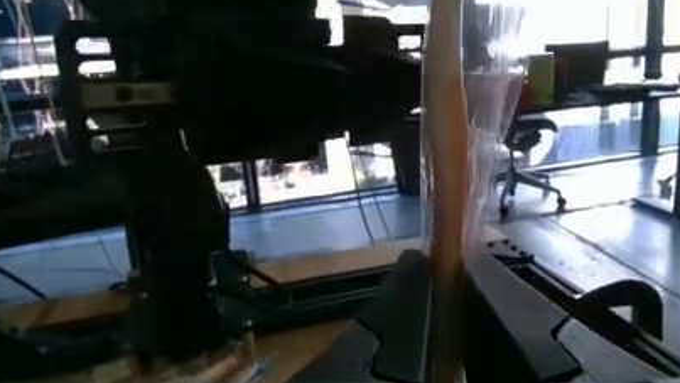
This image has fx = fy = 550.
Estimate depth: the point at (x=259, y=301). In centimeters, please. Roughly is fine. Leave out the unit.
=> 57
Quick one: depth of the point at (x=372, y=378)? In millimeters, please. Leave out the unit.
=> 59
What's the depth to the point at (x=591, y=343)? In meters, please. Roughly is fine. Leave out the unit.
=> 0.06
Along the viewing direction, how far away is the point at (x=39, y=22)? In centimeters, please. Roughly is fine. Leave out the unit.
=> 305
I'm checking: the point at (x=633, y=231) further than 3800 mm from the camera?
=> nope
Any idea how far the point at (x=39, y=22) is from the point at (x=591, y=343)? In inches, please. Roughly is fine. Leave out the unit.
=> 138
